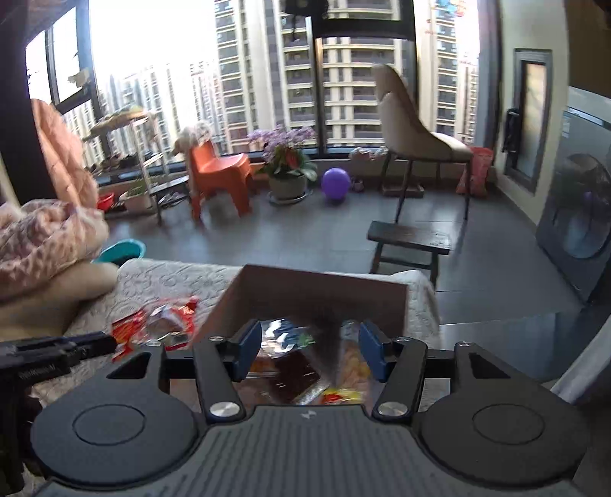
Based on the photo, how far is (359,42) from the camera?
159.4cm

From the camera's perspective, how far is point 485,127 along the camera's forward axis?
5.805ft

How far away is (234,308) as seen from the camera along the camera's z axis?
31.6 cm

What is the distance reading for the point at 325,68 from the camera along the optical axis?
5.699 ft

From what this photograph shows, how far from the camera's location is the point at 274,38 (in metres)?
1.673

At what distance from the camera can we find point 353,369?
24.5 cm

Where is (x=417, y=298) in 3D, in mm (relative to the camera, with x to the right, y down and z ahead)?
(145, 52, 364)

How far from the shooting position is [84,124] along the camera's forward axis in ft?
5.893

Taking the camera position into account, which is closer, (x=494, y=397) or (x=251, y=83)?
(x=494, y=397)

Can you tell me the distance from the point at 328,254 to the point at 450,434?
1.348m

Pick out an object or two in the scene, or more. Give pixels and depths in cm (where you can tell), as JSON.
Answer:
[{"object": "cardboard box", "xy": [317, 291], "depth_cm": 31.7}, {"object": "quilted bed cover", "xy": [168, 283], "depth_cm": 41.3}, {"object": "pink blanket", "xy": [42, 241]}]

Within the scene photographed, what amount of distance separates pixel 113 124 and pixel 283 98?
131.3 centimetres

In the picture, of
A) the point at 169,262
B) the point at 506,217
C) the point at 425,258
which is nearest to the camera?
the point at 169,262

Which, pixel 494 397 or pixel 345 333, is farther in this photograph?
pixel 345 333

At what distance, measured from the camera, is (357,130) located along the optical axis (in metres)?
2.012

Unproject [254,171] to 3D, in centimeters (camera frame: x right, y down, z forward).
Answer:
(-38.8, -62.2, 193.4)

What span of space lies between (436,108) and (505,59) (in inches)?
29.30

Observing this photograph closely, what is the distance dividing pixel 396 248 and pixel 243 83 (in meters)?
1.743
